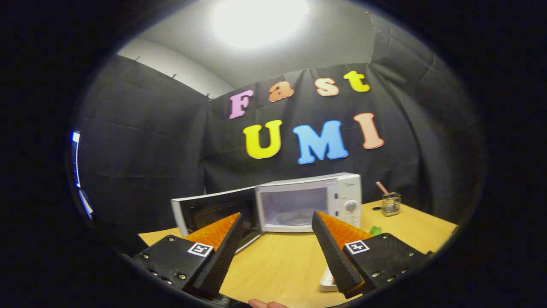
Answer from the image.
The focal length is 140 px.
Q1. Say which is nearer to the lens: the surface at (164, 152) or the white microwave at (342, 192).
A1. The white microwave at (342, 192)

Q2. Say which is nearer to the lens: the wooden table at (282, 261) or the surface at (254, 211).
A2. The wooden table at (282, 261)

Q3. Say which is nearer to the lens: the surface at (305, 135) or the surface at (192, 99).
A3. The surface at (305, 135)

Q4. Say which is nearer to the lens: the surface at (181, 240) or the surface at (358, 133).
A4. The surface at (181, 240)

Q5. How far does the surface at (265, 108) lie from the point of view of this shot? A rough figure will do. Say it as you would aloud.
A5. Forty-three inches

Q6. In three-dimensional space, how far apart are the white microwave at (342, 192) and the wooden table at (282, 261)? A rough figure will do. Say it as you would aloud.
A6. Twelve inches

